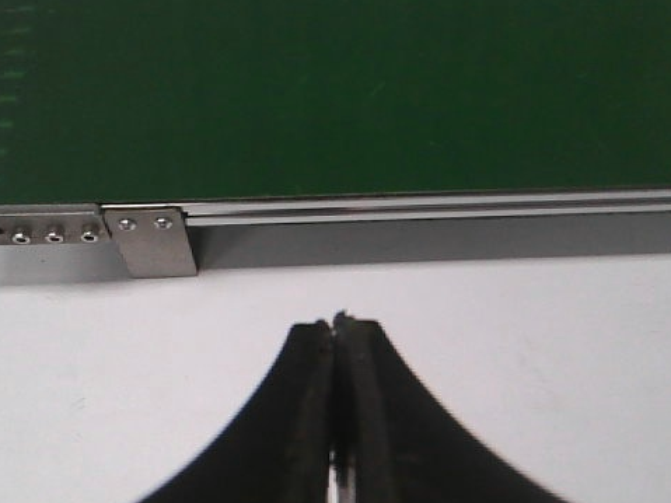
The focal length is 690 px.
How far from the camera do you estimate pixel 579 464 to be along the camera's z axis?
1.103ft

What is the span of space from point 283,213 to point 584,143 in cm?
15.0

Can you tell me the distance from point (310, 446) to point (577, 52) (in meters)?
0.339

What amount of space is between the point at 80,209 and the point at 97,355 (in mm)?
83

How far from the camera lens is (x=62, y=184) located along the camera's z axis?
306 mm

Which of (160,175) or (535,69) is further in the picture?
(535,69)

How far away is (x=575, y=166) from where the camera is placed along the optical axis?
1.075 ft

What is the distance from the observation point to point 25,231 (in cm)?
30.3

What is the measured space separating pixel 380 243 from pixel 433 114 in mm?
82

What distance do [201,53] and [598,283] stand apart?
245mm

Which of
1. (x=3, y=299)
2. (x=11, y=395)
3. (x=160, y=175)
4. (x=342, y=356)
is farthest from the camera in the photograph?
(x=3, y=299)

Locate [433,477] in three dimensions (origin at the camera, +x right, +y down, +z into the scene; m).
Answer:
(0.009, 0.022, 0.068)

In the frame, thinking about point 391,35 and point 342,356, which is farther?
point 391,35

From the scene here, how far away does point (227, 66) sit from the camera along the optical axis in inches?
13.55

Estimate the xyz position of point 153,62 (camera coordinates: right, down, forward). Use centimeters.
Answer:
(-9.1, -9.5, 34.2)

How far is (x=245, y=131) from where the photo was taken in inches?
12.82

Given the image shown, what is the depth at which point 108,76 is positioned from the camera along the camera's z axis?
33.7 cm

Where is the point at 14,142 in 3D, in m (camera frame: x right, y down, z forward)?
(-0.147, -0.050, 0.315)

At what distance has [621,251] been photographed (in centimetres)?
39.1

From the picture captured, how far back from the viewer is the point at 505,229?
0.393 m

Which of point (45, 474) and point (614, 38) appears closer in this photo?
point (45, 474)

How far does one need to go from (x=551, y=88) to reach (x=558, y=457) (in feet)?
0.593

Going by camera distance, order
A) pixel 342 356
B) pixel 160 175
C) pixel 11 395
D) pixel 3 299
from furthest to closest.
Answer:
pixel 3 299
pixel 11 395
pixel 160 175
pixel 342 356
